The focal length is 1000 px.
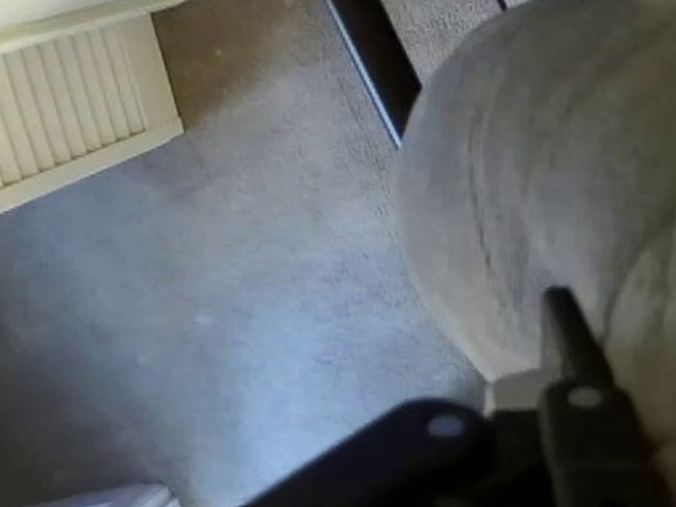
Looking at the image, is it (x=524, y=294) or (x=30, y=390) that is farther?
(x=30, y=390)

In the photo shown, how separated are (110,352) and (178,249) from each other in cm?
40.4

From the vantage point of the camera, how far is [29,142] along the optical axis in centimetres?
160.4

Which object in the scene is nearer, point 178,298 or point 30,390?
point 178,298

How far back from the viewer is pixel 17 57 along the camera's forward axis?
155.2 cm

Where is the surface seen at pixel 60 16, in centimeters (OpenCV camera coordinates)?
(-40.8, -35.1, 151.3)

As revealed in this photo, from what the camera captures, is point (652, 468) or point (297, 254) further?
point (297, 254)

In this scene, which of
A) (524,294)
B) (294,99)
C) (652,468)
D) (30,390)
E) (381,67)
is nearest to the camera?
(652,468)

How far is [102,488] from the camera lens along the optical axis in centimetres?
256.9

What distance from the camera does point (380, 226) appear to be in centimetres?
173.8

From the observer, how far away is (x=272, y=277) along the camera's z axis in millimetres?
1932

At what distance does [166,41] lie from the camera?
6.022ft

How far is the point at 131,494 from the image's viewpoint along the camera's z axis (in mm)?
2495

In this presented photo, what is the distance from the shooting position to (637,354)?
0.128m

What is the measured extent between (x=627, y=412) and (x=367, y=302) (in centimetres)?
170.4

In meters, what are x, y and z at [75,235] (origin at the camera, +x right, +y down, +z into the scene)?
(-0.562, -0.039, 2.214)

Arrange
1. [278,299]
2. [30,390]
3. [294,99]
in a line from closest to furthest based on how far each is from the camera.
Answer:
[294,99] < [278,299] < [30,390]

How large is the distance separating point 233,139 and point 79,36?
0.329m

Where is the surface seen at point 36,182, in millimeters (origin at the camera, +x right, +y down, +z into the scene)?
(-477, -113, 1636)

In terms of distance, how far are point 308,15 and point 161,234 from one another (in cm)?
62.6

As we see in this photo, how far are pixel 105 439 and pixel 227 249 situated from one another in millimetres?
759

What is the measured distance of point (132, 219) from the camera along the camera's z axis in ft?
6.848

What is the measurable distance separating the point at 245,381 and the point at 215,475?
0.315 metres
